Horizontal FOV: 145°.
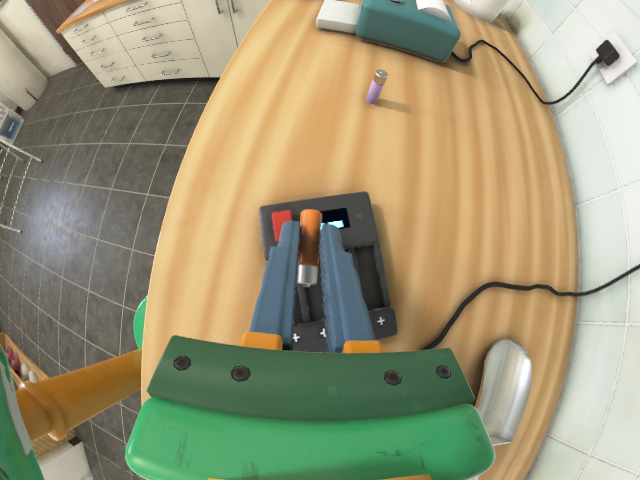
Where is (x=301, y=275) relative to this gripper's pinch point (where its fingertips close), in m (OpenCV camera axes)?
(-0.005, 0.027, -0.010)

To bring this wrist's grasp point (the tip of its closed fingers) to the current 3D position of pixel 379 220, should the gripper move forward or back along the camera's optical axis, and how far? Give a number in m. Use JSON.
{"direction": "forward", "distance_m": 0.076}

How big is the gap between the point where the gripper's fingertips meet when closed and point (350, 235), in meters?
0.06

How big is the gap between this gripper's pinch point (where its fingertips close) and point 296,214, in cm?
5.0

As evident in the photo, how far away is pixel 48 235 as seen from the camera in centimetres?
100.8

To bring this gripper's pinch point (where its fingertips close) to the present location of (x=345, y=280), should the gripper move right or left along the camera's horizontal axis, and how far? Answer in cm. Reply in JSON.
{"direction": "right", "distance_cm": 1.8}

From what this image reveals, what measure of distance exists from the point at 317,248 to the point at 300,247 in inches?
0.43

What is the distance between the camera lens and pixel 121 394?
0.43m

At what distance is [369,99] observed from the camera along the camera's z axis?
263 mm

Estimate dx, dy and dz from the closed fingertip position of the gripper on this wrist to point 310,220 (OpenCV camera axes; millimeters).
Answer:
(1, -9, -5)

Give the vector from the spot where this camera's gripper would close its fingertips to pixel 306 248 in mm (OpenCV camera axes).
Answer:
(-2, 9, -7)

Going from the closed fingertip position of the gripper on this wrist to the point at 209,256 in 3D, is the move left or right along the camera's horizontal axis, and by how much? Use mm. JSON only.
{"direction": "left", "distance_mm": 100}

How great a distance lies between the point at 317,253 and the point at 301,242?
1.3 cm

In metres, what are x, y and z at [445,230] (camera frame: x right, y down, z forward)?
(0.135, -0.010, 0.248)

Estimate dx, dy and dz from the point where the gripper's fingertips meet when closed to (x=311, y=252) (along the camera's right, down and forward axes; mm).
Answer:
(1, 12, -8)

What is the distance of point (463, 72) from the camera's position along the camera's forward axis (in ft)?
0.99

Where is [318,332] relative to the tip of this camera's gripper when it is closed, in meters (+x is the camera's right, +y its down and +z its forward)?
(0.005, 0.077, 0.021)

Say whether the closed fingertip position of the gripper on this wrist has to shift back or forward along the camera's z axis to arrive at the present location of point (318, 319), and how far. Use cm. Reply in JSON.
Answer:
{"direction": "forward", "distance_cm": 3.9}

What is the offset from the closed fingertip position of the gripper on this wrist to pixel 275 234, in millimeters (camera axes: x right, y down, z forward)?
(-29, 0, 34)

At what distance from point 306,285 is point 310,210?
49 mm
